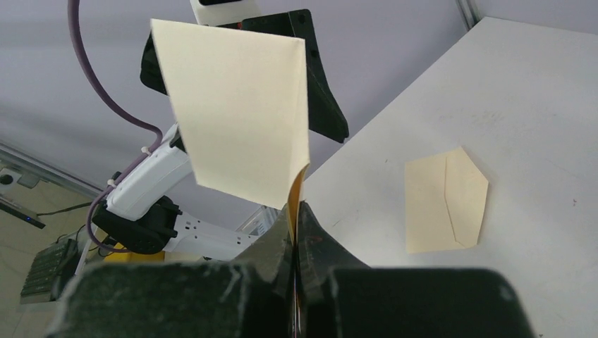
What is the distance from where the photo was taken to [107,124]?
0.707 meters

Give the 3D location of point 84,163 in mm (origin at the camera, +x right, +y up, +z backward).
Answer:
(-528, 21, -740)

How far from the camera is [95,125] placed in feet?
2.298

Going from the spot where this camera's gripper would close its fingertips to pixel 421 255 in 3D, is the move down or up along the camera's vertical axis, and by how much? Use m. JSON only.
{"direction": "down", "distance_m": 0.141}

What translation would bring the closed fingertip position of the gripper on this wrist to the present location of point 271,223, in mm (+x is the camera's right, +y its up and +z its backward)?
(-84, -137, -761)

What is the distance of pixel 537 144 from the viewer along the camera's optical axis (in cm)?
54.2

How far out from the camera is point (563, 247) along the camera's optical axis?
1.448ft

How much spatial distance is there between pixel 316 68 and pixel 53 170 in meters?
0.760

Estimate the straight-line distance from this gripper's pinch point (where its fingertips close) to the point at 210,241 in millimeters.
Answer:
463

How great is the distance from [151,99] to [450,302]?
2.579 feet

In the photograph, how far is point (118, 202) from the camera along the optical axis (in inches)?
17.88

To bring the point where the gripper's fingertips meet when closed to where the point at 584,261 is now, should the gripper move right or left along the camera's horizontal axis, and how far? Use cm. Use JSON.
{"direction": "right", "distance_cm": 39.7}

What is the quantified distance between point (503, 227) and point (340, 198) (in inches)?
14.40

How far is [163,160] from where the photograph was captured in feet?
1.356

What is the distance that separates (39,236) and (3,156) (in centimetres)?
245.7

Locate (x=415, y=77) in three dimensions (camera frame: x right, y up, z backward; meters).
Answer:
(0.333, 0.273, -0.873)

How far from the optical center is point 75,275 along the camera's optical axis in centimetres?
66.2

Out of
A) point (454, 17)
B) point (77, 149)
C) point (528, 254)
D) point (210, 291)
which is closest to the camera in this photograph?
point (210, 291)

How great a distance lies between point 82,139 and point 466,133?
0.870 metres

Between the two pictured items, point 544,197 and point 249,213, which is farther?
point 249,213

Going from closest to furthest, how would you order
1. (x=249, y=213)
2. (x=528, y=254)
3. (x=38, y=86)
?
(x=528, y=254) < (x=38, y=86) < (x=249, y=213)

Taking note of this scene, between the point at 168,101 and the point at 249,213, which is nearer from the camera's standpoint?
the point at 168,101

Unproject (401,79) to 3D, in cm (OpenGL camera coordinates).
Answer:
(29.1, 26.4, -86.4)

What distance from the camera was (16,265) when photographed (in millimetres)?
2277

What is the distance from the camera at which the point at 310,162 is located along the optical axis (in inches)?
36.50

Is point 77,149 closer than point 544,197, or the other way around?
point 544,197

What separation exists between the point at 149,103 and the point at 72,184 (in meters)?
0.281
